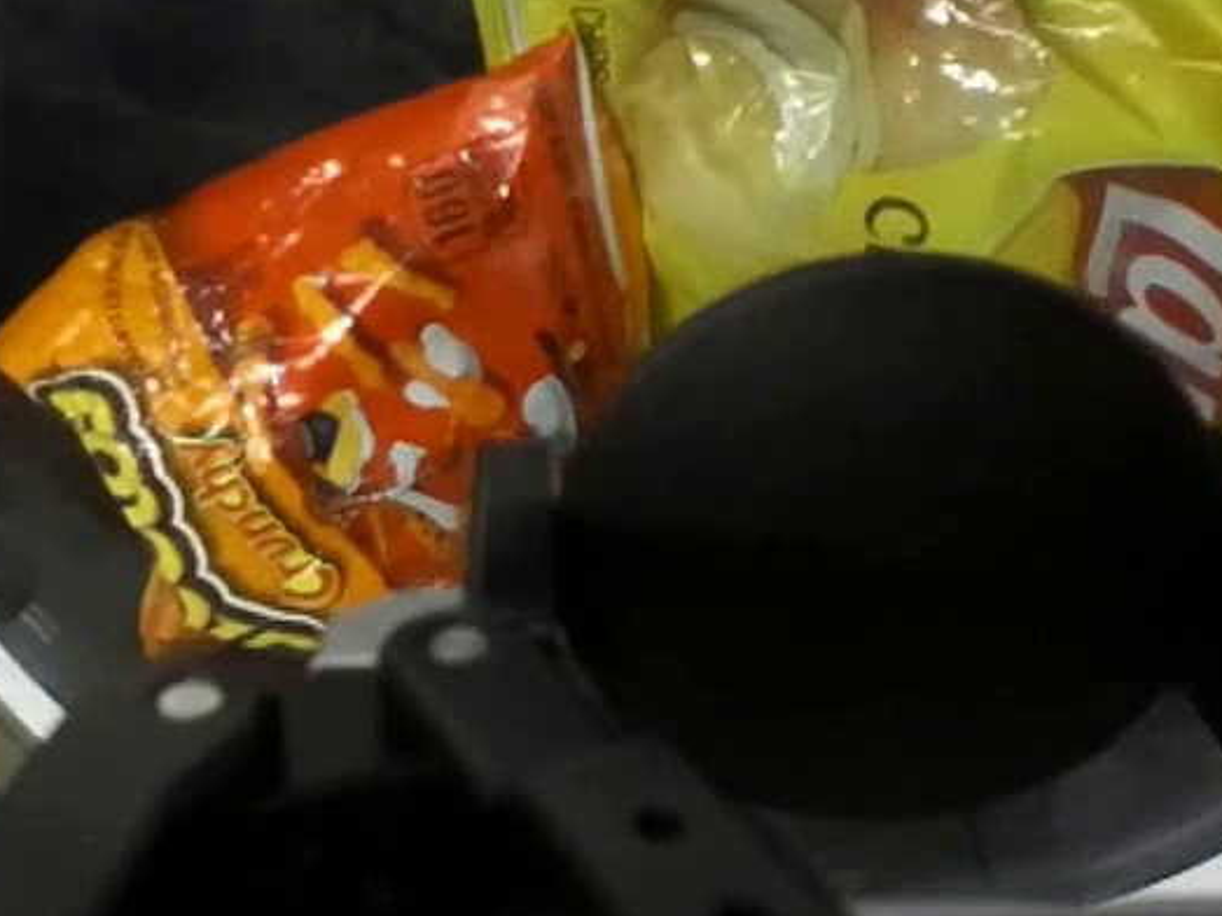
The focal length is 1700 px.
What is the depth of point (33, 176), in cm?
27.0
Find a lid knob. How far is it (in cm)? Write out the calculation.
Pixel: (879, 515)
Edges: (721, 304), (1065, 768)
Apparent size = √((1065 − 721)² + (768 − 304)²) = 578 px
Real size ≈ 5.2 cm
Distance from the camera = focal length × real size ÷ apparent size = 1700 × 5.2 ÷ 578 = 15.3 cm
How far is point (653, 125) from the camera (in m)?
0.27
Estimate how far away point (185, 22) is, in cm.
26.1
